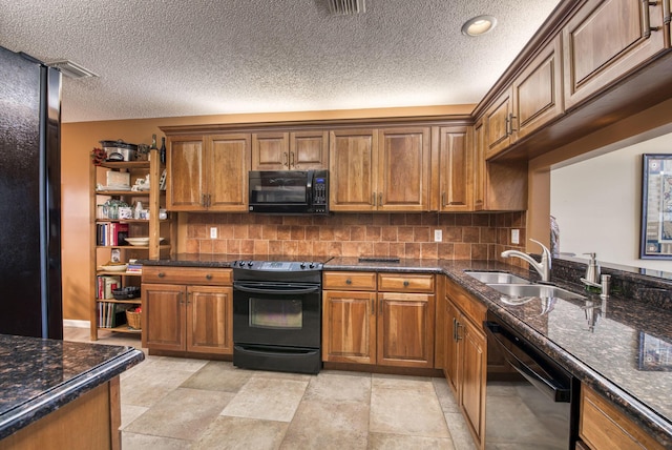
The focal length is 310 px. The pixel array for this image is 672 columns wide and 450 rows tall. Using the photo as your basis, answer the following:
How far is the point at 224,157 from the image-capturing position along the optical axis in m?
3.03

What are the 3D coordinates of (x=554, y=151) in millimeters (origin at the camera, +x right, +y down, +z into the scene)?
(1474, -491, 2098)

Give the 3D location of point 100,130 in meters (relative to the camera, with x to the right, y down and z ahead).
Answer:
(-2.74, -1.09, 3.62)

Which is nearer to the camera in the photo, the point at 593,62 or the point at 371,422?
the point at 593,62

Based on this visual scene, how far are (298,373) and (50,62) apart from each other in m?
3.02

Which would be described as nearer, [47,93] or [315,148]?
[47,93]

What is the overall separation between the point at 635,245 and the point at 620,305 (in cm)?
61

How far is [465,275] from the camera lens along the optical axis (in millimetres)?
2055

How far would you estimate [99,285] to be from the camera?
327cm

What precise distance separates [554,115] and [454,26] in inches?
33.5

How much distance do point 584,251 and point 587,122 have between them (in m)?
0.95

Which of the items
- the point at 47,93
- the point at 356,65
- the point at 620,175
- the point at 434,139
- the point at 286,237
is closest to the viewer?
the point at 47,93

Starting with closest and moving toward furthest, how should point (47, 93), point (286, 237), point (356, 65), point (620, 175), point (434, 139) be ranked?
point (47, 93) < point (620, 175) < point (356, 65) < point (434, 139) < point (286, 237)

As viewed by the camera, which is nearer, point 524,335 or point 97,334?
point 524,335

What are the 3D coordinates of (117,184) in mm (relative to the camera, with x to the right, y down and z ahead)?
(-2297, -424, 3268)

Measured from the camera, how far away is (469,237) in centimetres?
304

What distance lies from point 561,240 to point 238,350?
2610mm

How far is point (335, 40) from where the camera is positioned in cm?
202

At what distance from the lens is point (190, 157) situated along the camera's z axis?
308 cm

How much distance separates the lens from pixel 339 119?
284cm

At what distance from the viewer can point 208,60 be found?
228cm

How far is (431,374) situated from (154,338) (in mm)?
2418

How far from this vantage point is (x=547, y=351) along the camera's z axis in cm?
92
